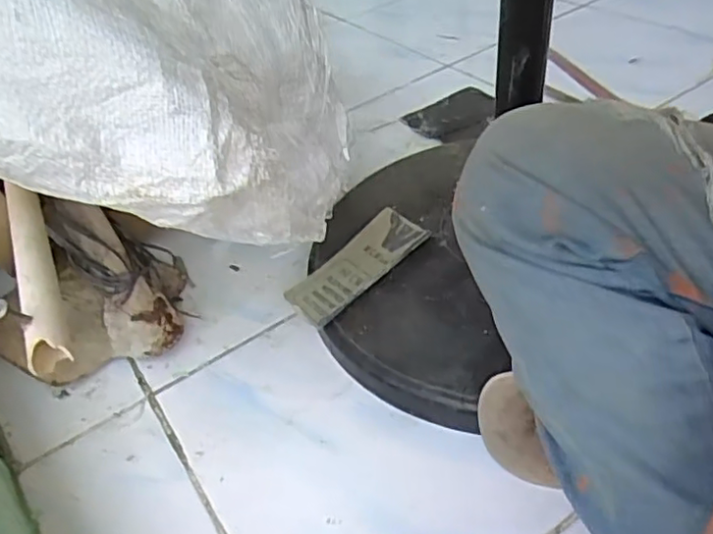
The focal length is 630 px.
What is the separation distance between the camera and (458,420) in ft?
1.602

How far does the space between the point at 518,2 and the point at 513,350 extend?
0.246 m

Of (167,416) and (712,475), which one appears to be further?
(167,416)

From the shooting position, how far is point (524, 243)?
366mm

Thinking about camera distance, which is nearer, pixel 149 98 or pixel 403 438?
pixel 149 98

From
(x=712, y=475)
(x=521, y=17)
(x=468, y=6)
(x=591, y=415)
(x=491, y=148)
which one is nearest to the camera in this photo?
(x=712, y=475)

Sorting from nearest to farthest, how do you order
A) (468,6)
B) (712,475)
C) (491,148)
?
1. (712,475)
2. (491,148)
3. (468,6)

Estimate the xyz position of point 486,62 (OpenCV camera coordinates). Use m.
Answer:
(0.199, -0.313, 0.962)

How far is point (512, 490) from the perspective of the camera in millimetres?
456

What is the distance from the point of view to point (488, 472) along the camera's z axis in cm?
47.1

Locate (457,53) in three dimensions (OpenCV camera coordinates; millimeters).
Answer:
(161, -342, 1009)

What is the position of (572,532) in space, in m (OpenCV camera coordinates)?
(0.145, 0.178, 0.422)

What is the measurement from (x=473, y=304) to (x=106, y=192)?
1.041ft

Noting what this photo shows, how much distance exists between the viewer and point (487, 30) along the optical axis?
1050mm

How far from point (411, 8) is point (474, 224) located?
0.936 metres

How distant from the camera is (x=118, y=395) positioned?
1.890 feet

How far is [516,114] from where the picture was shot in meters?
0.414

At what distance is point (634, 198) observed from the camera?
1.164 feet

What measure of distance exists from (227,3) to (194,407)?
0.331m

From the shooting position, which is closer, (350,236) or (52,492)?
(52,492)

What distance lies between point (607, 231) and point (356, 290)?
0.259 meters

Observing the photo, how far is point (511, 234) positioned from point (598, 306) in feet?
0.212

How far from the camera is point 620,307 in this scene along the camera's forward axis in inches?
13.41
